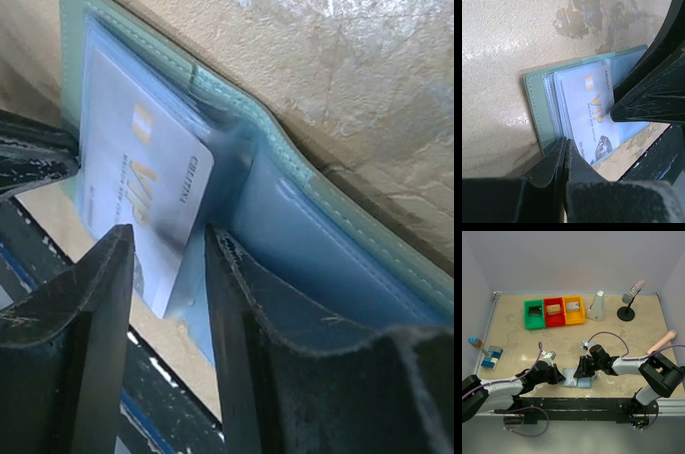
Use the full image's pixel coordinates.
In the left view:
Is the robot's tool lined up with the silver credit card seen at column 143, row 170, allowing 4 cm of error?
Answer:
yes
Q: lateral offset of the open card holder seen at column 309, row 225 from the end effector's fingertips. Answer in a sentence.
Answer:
The lateral shift required before the jaws line up with the open card holder seen at column 309, row 225 is 3 cm right.
